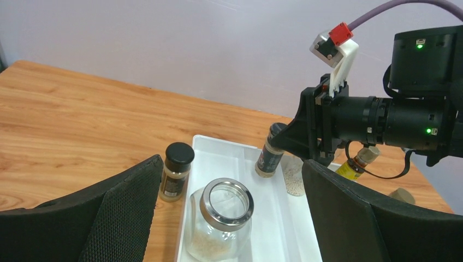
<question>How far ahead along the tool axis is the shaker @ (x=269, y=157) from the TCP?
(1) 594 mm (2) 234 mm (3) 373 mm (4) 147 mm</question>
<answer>(4) 147 mm</answer>
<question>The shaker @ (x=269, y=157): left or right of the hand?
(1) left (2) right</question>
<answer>(2) right</answer>
